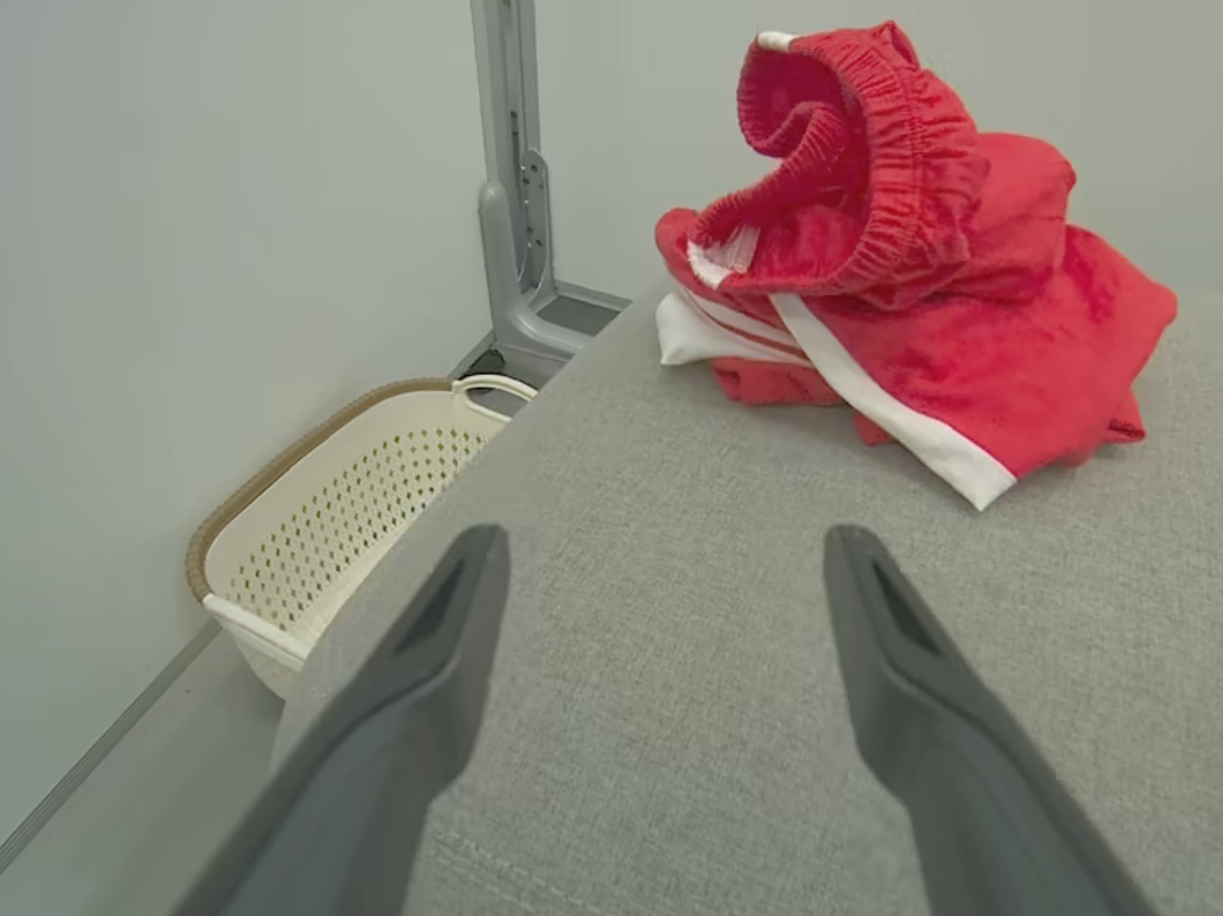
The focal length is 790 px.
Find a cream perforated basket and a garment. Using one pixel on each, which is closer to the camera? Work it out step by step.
Cream perforated basket: at (297, 535), depth ≈ 65.6 cm
Garment: at (896, 292), depth ≈ 29.8 cm
Comparison: 29.8 < 65.6
Closer to the camera: garment
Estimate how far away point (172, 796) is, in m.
0.61
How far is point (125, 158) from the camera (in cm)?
45.3
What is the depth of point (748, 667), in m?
0.27
